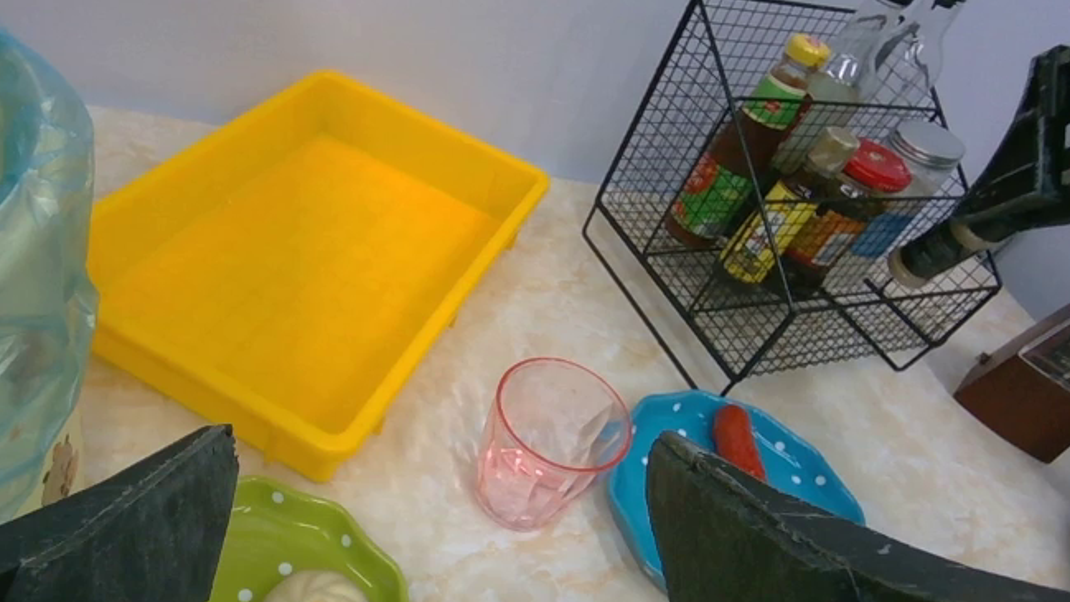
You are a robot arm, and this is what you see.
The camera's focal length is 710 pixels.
Prompt: For a two-finger grasp, how wide is the small bottle at (x=726, y=175)? In centimetres, please. No need to be exact.
Response: 5 cm

Prompt: Depth reading at the green plate at (x=292, y=533)? In centimetres, please. No need to be exact.
Response: 41 cm

Prompt: What's the camera's distance to the small bottle at (x=726, y=175)? In centimetres, please. No need to be exact.
Response: 61 cm

